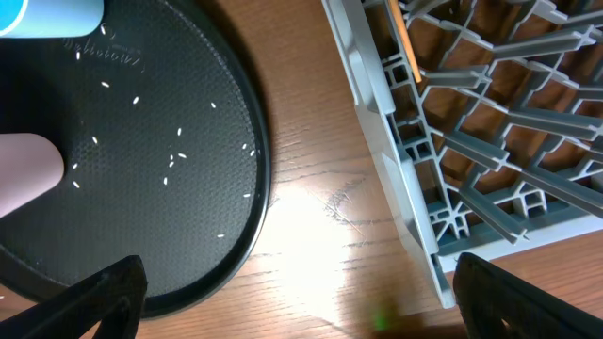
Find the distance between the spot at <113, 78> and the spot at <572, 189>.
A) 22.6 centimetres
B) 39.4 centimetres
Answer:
B) 39.4 centimetres
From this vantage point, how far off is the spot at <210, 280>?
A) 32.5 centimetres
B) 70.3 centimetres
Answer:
A) 32.5 centimetres
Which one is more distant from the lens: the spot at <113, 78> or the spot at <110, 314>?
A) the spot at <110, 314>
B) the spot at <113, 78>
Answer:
B) the spot at <113, 78>
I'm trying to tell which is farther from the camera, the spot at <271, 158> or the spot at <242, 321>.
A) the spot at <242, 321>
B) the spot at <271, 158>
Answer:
A) the spot at <242, 321>
